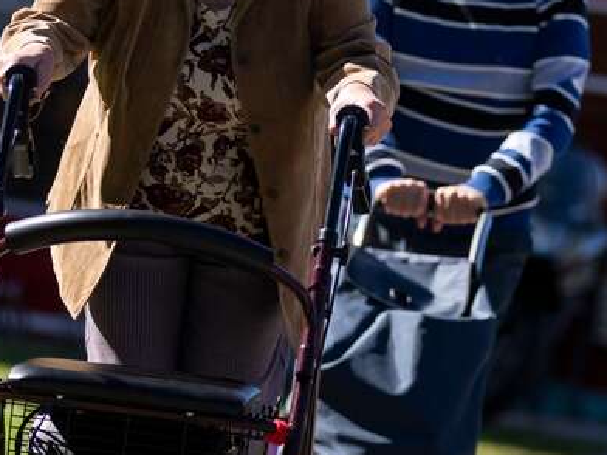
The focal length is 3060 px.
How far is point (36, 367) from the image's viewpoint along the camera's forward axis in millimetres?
5642

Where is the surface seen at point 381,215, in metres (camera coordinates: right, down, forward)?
(0.19, -0.03, 7.53)

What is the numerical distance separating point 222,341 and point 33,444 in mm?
608

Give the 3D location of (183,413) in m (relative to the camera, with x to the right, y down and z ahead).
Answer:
(-0.22, 0.34, 5.59)

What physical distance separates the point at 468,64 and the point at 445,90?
9 centimetres

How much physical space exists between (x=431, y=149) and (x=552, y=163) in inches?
19.3

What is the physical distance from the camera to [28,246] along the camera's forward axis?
5.63m

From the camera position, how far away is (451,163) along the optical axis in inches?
299

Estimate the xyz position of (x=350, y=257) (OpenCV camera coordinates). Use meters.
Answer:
(0.11, 0.07, 7.17)

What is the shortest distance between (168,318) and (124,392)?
648 mm

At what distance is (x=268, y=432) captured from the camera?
18.6 ft

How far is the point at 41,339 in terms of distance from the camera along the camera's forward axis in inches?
812

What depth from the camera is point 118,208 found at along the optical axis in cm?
605

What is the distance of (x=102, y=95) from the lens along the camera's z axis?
6.19 meters

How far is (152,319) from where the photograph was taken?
20.3 feet

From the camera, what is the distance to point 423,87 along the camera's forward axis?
7.58 m

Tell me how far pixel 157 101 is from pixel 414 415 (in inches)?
47.2

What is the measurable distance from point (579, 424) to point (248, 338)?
14644 mm
